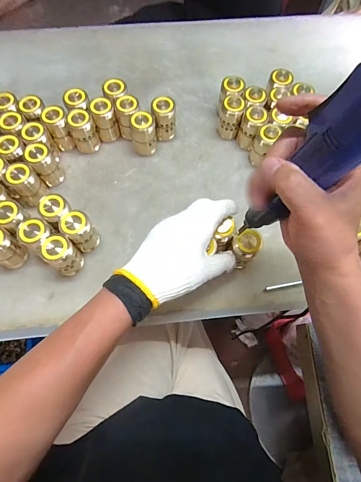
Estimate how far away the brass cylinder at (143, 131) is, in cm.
46.6
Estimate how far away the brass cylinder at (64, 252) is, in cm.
38.9
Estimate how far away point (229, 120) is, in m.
0.466
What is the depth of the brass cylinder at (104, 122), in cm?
47.6
